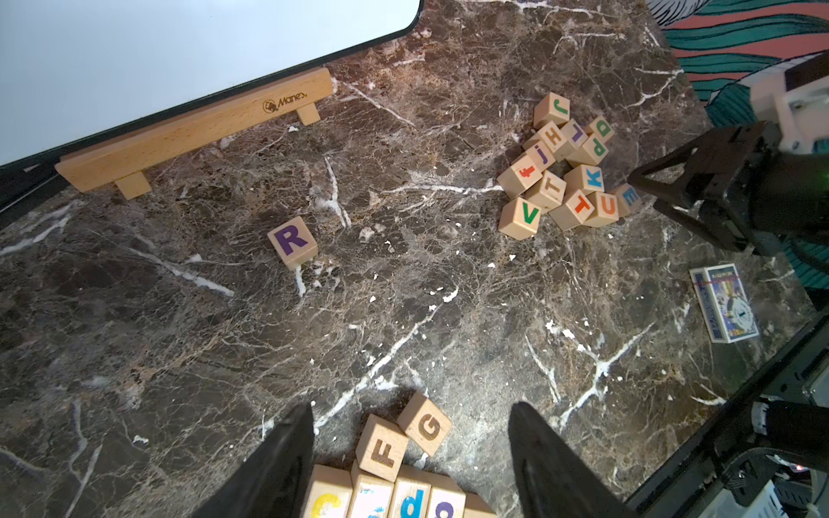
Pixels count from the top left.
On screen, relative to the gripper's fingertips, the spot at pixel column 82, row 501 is lower.
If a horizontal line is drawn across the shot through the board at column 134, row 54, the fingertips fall below it.
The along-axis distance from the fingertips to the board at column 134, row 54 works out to 15.3 cm.
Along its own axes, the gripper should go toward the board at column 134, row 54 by 17.2 cm to the left and 10.9 cm up.
